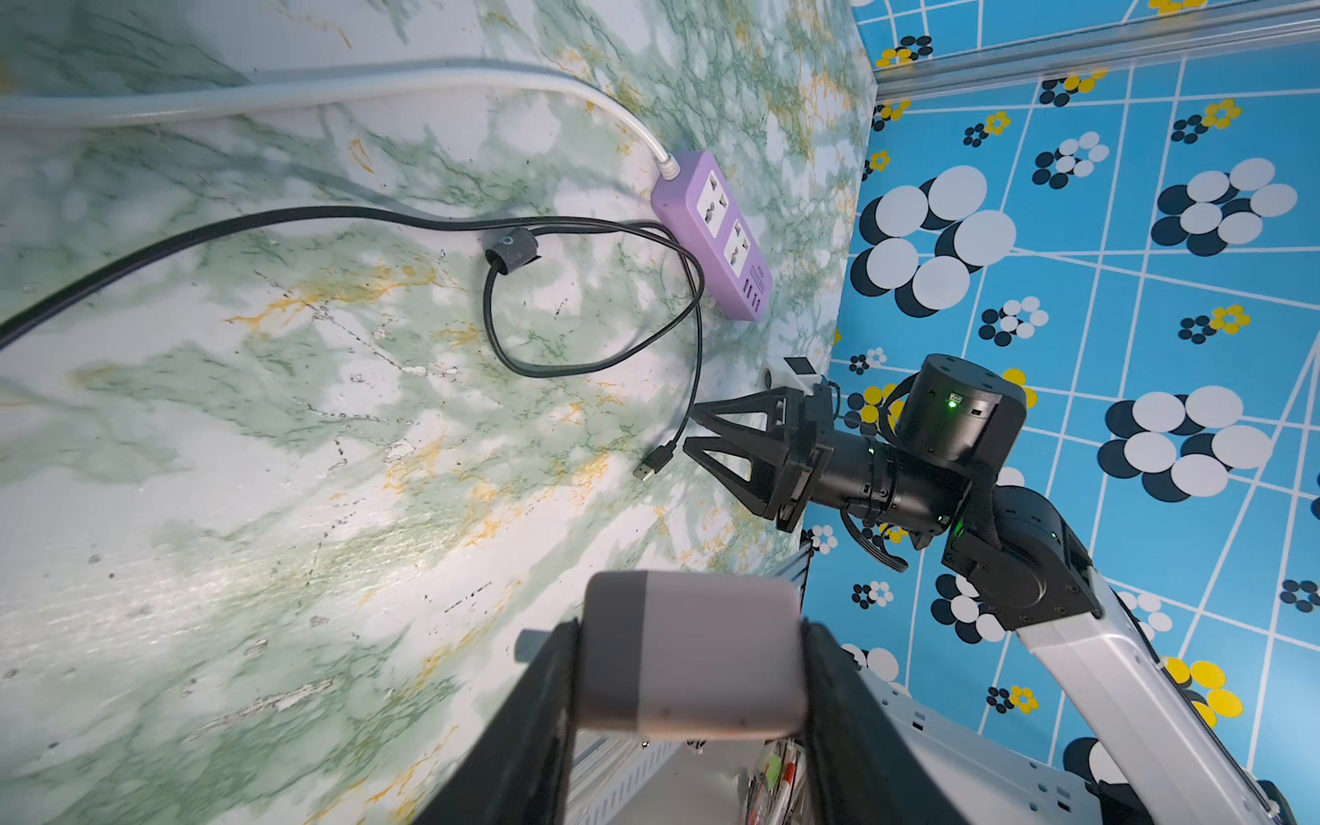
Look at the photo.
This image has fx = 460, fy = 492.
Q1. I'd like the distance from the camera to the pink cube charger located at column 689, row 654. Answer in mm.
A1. 84 mm.

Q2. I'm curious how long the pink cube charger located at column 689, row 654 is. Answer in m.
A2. 0.042 m.

